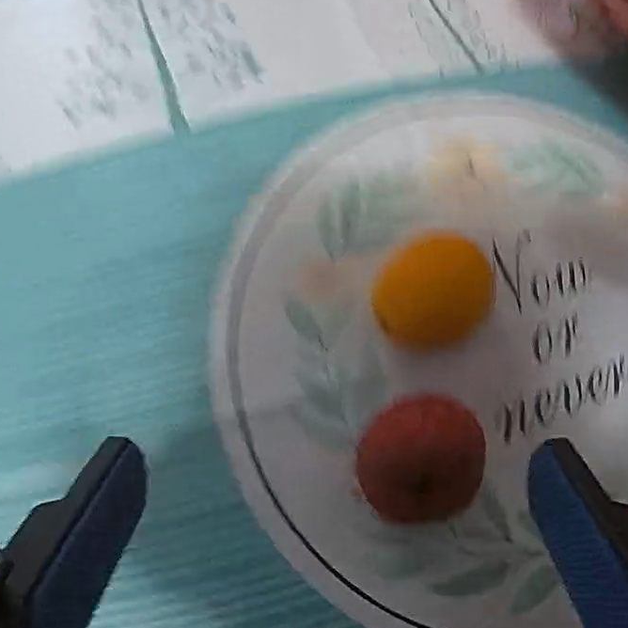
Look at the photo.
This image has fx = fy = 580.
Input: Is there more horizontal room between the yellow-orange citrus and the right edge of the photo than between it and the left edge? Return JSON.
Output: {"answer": "no"}
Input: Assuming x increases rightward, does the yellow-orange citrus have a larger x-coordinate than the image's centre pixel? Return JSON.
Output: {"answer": "yes"}
